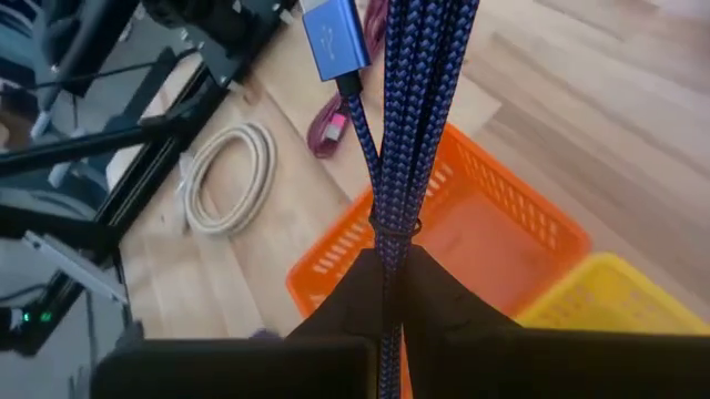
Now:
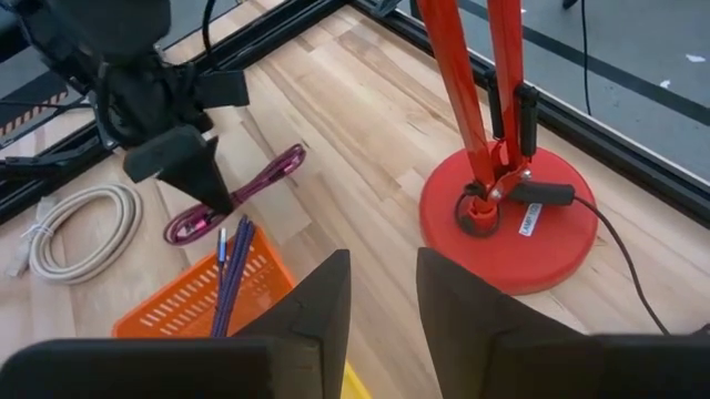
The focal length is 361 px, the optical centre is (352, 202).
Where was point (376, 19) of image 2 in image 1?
out of view
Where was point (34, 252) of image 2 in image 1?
[189, 208]
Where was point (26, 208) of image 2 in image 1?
[171, 170]
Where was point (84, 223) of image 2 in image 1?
[224, 171]
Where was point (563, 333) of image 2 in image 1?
on the gripper
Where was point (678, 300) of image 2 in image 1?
out of view
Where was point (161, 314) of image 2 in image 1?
[335, 257]
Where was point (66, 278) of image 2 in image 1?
[223, 230]
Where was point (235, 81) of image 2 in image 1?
out of view
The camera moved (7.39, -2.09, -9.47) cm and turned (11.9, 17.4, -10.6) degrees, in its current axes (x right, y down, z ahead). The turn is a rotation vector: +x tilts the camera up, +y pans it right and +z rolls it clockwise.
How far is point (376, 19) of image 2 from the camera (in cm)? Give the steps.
Match in image 1: out of view, so can't triangulate
Estimated depth ≈ 53.4 cm
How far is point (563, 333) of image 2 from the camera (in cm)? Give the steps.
Match in image 1: it moves with the camera, so can't triangulate
Estimated depth ≈ 6.0 cm
